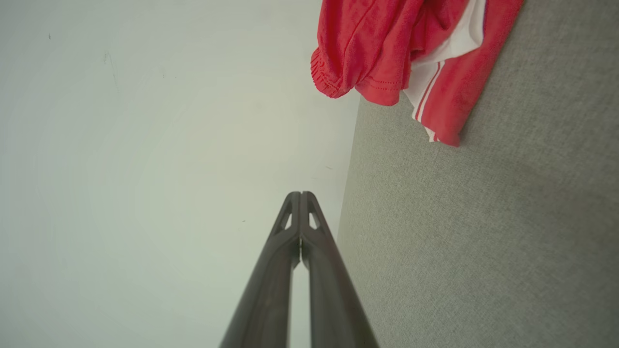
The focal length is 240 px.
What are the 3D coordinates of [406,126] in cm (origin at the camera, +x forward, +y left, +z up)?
(21.3, -8.8, 4.2)

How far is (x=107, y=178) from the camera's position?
59.6cm

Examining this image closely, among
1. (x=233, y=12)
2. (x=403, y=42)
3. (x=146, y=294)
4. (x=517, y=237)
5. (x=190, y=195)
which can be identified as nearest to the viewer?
(x=517, y=237)

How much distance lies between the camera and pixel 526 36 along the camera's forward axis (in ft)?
0.36

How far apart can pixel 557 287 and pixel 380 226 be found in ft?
0.56

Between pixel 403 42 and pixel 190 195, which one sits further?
pixel 190 195

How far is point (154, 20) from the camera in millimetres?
446

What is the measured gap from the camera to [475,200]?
142 millimetres

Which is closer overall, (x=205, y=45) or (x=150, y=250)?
(x=205, y=45)

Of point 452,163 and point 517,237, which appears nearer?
point 517,237

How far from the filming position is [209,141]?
1.867 feet

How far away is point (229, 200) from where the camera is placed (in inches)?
25.66

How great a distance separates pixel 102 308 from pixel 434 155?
3.430ft

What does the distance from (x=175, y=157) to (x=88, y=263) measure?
19.23 inches

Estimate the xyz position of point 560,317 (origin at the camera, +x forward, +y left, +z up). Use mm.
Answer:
(98, -112, -64)

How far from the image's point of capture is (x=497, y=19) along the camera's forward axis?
11.7 cm

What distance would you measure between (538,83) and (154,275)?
3.246 feet

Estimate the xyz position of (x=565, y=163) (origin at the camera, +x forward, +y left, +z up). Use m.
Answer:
(0.096, -0.110, 0.004)

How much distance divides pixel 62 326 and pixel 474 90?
1166 millimetres

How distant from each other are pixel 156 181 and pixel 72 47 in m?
0.33

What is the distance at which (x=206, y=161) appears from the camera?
59.3 cm

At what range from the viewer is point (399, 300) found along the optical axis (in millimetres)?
224

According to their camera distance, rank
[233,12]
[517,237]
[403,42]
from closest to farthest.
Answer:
[517,237] → [403,42] → [233,12]
